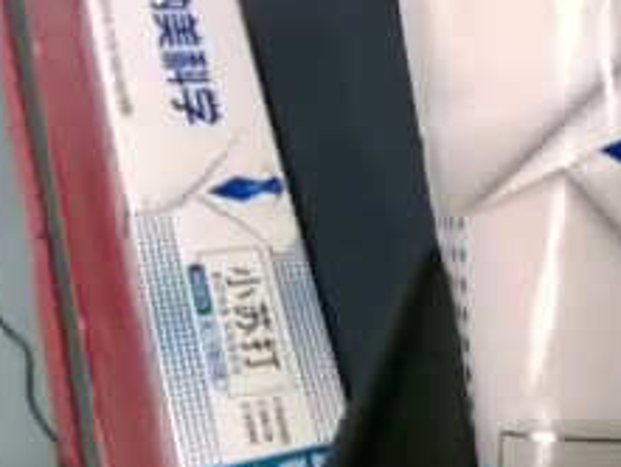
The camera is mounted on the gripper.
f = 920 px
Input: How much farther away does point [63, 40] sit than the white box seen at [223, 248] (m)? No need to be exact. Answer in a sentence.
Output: Point [63, 40] is farther from the camera than the white box seen at [223, 248] by 0.10 m.
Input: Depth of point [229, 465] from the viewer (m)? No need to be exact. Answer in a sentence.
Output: Relative to the camera, point [229, 465] sits at a depth of 0.30 m.
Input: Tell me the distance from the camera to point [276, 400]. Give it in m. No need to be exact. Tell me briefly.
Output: The image puts point [276, 400] at a depth of 0.31 m.
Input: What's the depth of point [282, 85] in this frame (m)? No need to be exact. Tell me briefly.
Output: Measured from the camera, point [282, 85] is 0.41 m away.
